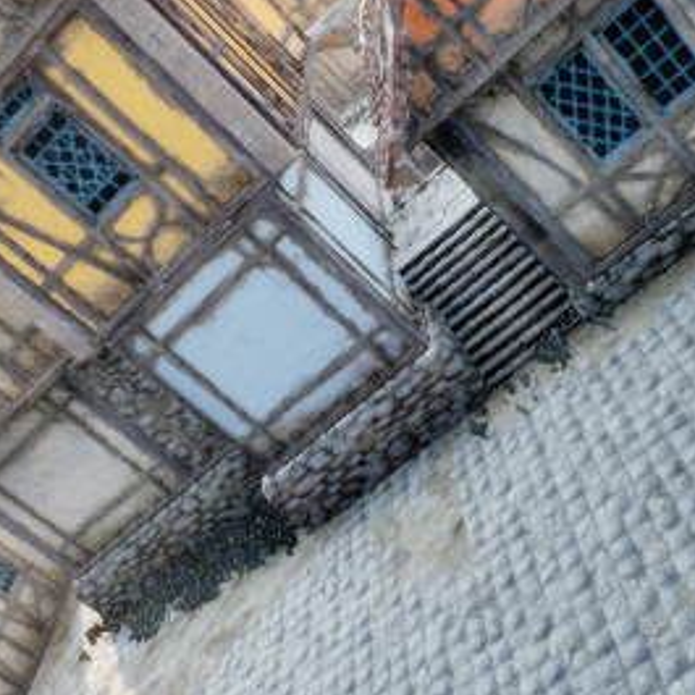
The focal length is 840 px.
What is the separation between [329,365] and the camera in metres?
11.1

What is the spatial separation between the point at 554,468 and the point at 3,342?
308 inches

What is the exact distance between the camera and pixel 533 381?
34.9 ft

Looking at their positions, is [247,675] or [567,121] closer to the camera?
[567,121]

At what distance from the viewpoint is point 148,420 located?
13.4 metres

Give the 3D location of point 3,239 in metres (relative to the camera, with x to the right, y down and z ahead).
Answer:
(-4.28, -1.36, 10.25)

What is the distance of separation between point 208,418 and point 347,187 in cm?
445

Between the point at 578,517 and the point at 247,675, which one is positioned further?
the point at 247,675

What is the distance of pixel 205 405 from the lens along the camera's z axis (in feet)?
37.5

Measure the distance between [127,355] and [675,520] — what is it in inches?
270

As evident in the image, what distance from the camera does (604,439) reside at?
899 centimetres

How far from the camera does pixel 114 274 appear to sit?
34.5 feet

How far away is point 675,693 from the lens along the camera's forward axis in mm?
6599

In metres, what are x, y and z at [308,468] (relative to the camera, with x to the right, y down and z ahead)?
(-0.56, 1.61, 11.62)

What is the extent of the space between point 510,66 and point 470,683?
633 centimetres

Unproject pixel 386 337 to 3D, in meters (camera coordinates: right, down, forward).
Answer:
(0.50, -0.17, 10.95)

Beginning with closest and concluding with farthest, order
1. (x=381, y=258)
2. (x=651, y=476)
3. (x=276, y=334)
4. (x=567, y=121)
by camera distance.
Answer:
(x=651, y=476) < (x=567, y=121) < (x=276, y=334) < (x=381, y=258)

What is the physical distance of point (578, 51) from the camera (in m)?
9.01

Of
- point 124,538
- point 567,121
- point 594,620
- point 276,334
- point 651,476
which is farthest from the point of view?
point 124,538

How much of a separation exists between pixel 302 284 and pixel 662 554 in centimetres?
516

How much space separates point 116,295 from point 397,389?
383 centimetres

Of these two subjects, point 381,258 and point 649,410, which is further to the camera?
point 381,258

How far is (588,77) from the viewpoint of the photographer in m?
9.15
